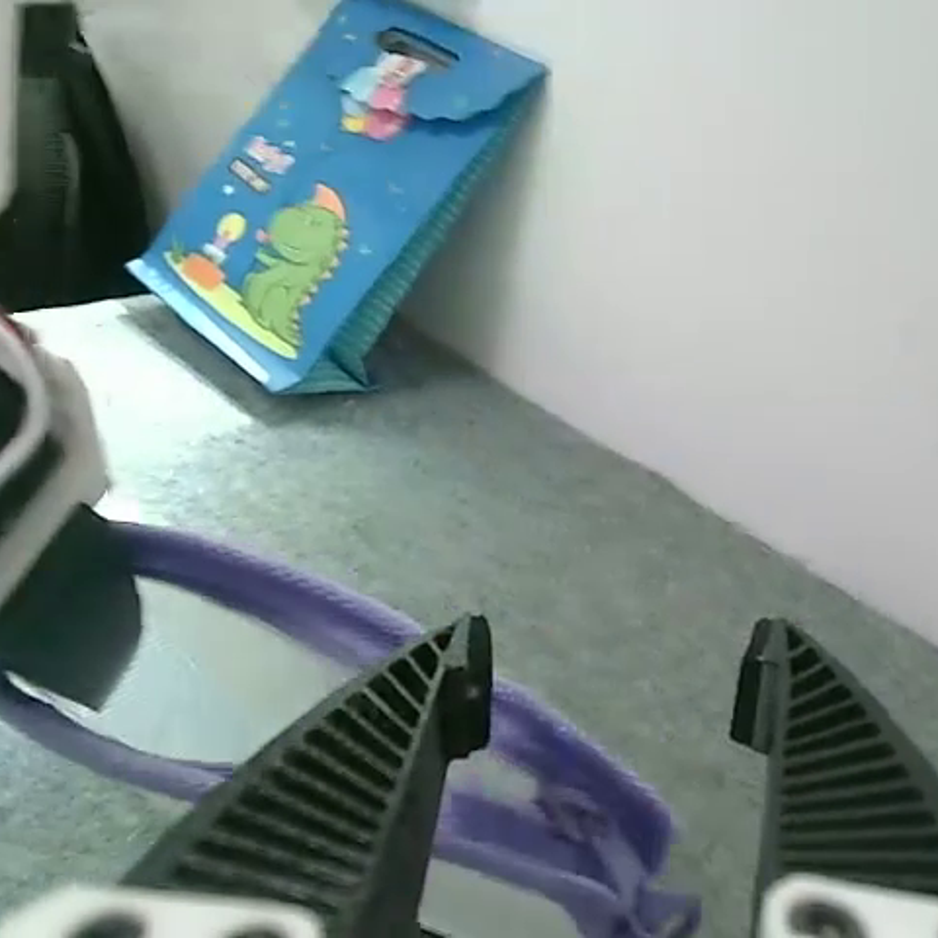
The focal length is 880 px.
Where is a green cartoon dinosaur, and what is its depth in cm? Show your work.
Position in the image: (307, 233)
Opposite edges: (264, 326), (328, 188)
Size in pixels = √((328 - 264)² + (326 - 188)²) = 152 px
Actual size ≈ 9.4 cm
Depth = focal length × actual size / size in pixels = 880 × 9.4 / 152 = 54.4 cm
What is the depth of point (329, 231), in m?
0.543
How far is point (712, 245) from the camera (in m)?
0.487
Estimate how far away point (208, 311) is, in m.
0.568
